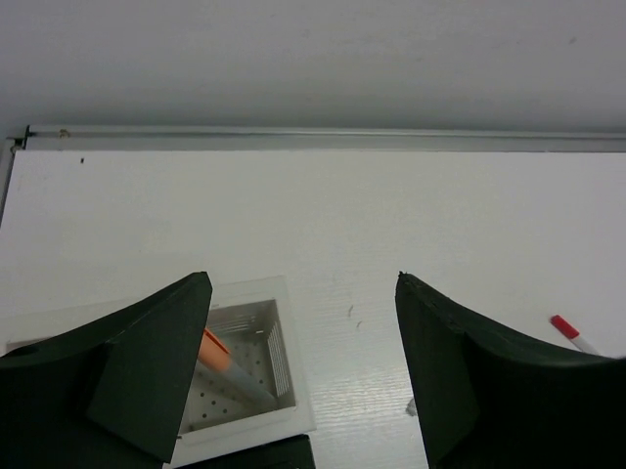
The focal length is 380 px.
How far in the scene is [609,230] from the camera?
1.812 feet

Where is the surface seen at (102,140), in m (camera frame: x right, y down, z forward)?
(-0.265, -0.117, 0.470)

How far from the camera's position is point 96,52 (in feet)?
1.351

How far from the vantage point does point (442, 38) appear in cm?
46.7

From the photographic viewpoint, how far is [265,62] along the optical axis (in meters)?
0.456

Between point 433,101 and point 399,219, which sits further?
point 433,101

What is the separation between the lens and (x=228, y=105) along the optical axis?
19.80 inches

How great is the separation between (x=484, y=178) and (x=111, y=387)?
55.8 centimetres

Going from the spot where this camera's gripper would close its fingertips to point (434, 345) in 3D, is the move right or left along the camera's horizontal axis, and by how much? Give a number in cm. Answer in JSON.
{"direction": "right", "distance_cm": 3.8}

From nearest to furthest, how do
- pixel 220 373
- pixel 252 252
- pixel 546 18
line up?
pixel 220 373
pixel 252 252
pixel 546 18

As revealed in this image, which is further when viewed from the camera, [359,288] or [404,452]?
[359,288]

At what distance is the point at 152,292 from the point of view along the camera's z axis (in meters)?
0.386

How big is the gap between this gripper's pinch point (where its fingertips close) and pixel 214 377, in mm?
239

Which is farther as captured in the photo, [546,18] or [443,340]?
[546,18]

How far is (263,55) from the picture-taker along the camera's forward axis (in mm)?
448

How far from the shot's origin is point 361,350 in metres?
0.404

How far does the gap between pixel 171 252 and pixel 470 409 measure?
14.92 inches

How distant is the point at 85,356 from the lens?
0.073 meters

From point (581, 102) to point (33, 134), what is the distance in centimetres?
79.0

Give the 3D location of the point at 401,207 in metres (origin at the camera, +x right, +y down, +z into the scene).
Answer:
(0.110, -0.035, 0.495)

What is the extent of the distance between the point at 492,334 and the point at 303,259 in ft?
1.167

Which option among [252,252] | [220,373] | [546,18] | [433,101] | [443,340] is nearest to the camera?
[443,340]

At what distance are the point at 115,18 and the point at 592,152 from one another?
704 millimetres

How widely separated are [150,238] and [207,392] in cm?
17.4

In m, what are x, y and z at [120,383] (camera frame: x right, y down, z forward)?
(-0.044, 0.033, 0.085)

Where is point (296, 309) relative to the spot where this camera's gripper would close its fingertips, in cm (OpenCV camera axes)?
(-1.4, 6.1, 26.0)

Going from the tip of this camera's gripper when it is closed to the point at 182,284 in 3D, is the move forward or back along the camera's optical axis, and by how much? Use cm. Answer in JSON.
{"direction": "back", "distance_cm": 1.9}
